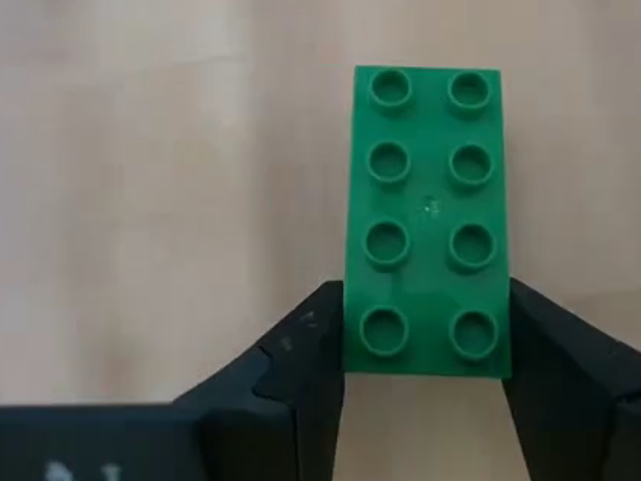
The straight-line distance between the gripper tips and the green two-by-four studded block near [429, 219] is 3 cm.
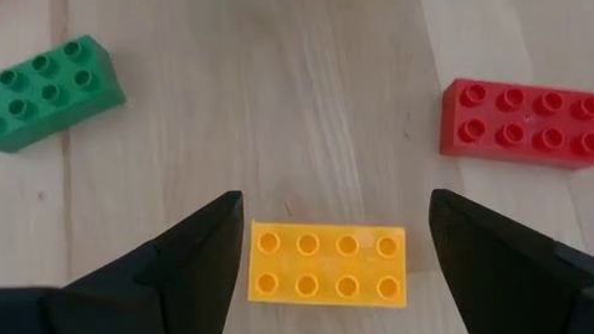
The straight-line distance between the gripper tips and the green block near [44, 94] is 15 cm.
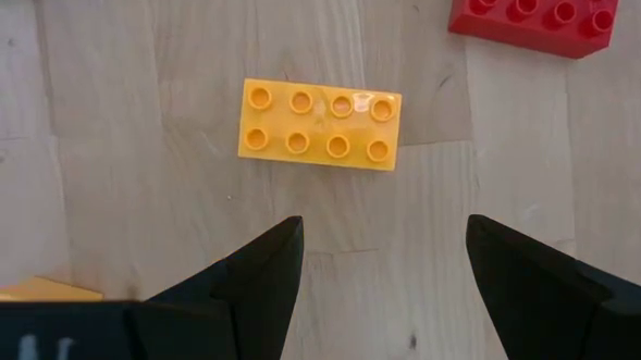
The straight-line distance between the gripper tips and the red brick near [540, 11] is 11 cm.
